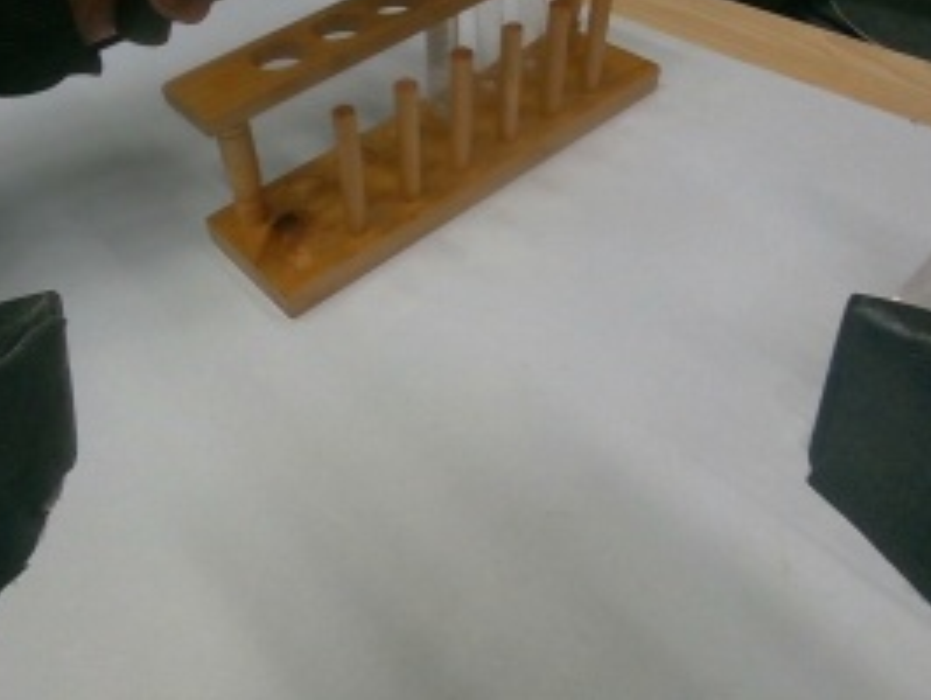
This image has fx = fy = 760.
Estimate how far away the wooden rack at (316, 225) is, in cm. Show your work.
Actual span ~ 19.2 cm
Edge pixels: (236, 196), (606, 20)
Apparent span = sqrt((606 - 236)**2 + (196 - 20)**2) = 410 px
Depth = focal length * actual span / apparent span = 760 * 19.2 / 410 = 35.6 cm
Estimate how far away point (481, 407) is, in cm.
27.6
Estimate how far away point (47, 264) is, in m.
0.36
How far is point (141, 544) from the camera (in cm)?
25.1
